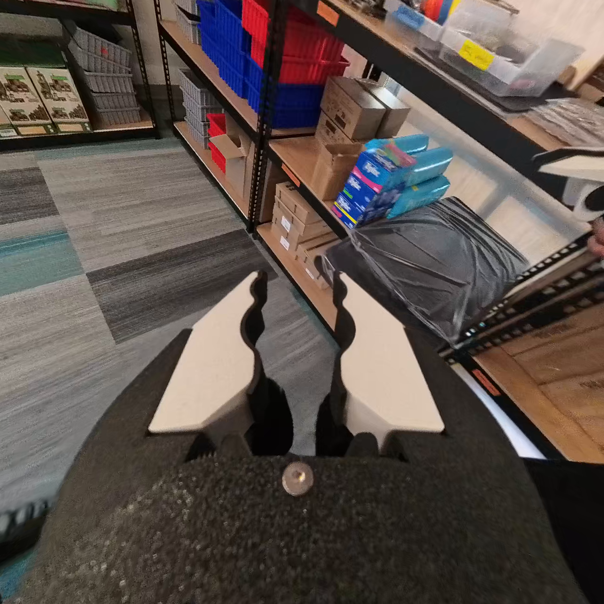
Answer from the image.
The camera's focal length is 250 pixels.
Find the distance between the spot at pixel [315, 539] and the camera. 4.2 cm
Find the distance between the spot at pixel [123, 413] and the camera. 6.5 cm
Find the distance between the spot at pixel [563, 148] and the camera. 27.8 cm
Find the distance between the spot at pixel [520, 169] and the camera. 55.4 cm
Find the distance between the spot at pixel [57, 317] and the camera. 117.9 cm
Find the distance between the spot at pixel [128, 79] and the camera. 168.4 cm
